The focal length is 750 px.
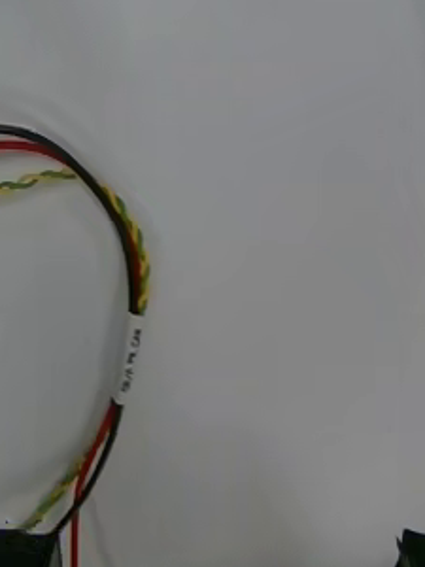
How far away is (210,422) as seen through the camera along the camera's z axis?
202mm

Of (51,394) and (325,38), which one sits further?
(51,394)

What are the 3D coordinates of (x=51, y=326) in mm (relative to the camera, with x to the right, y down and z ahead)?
(-39, 10, 187)

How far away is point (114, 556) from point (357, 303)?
0.097 metres

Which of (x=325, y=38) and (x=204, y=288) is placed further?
(x=204, y=288)

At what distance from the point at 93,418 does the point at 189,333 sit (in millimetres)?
34

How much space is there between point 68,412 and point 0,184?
2.44 inches

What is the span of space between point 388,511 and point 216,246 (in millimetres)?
95

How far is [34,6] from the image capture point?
0.517ft

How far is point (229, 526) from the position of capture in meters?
0.215

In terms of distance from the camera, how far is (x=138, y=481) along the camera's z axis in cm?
20.6

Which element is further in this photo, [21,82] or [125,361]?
[125,361]

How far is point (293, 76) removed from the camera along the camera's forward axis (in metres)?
0.169

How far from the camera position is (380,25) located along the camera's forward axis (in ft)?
0.546

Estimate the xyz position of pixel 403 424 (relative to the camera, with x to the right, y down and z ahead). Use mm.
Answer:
(52, 38, 208)

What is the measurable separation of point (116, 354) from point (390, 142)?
86 mm

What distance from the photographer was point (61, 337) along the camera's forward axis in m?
0.188

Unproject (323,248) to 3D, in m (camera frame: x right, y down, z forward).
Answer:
(0.028, -0.009, 0.186)

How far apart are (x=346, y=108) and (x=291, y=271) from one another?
0.139 feet

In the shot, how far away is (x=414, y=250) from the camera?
18.9 centimetres

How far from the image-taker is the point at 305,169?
0.178 m
